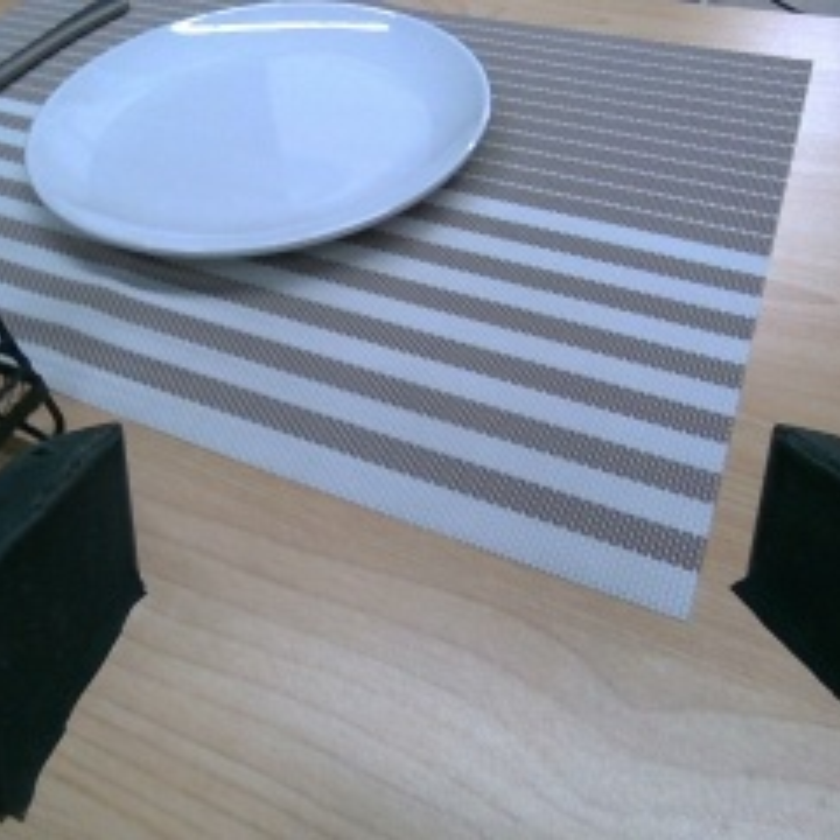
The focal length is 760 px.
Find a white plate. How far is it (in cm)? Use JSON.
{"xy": [274, 120], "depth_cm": 34.8}
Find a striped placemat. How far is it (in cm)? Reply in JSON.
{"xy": [470, 365], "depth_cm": 25.1}
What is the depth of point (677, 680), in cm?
18.5
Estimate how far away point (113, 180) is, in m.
0.322
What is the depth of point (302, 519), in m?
0.221
